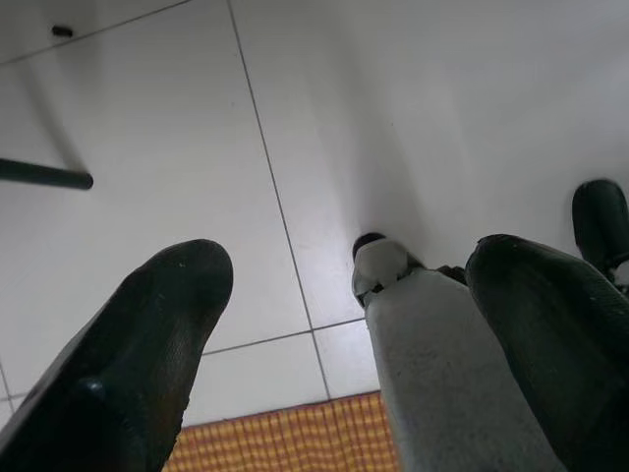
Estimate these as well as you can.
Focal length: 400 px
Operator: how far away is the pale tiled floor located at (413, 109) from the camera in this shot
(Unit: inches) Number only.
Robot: 23.1
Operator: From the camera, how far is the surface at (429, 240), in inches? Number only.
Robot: 23.5
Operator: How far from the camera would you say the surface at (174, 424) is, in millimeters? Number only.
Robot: 74
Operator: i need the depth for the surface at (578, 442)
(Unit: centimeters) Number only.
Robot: 6.5
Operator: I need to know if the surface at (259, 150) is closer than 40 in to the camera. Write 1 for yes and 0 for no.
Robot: 1
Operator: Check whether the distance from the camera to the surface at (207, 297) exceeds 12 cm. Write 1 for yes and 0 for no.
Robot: 0
